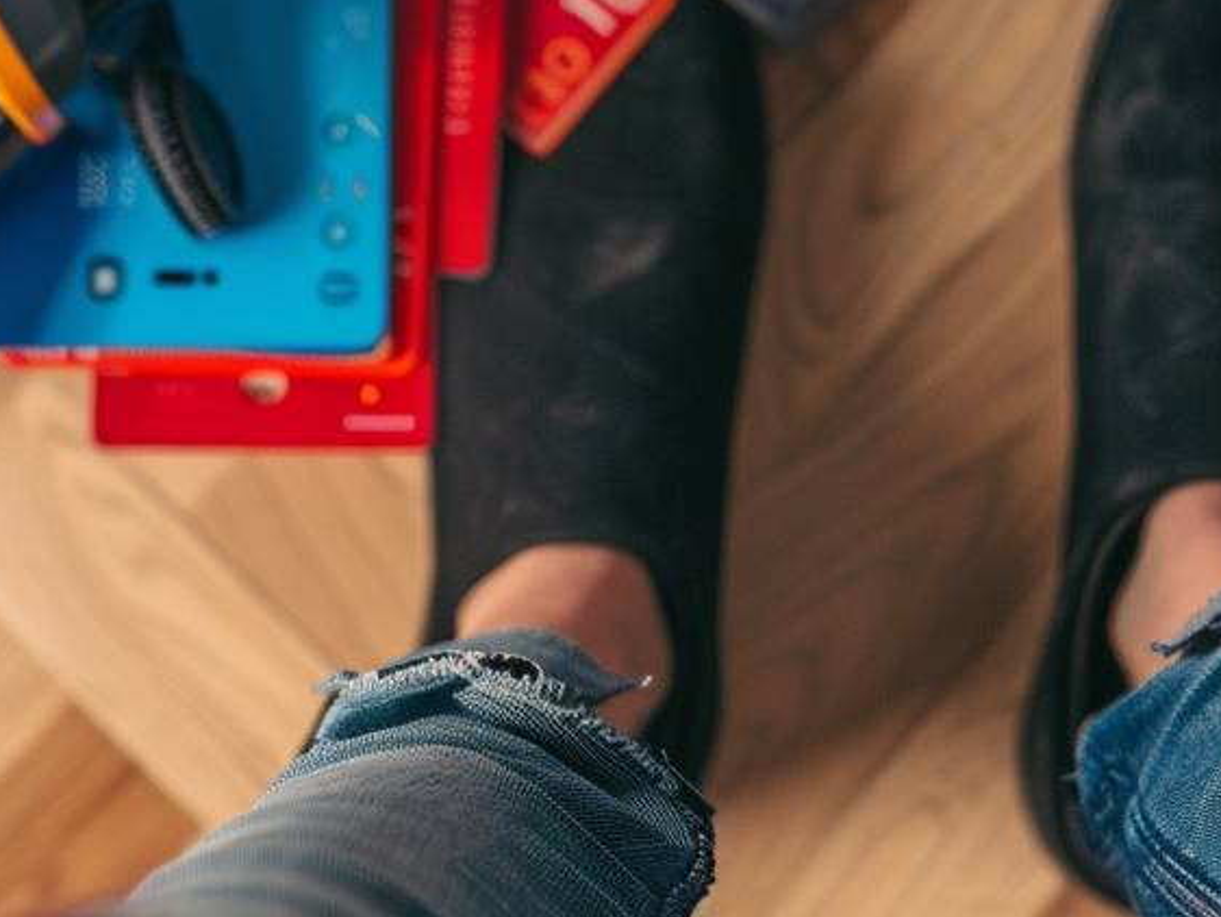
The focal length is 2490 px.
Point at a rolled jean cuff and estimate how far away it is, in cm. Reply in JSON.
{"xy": [505, 720], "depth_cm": 55.7}
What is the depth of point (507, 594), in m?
0.691
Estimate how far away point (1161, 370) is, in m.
0.700
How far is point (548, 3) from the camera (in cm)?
72.8
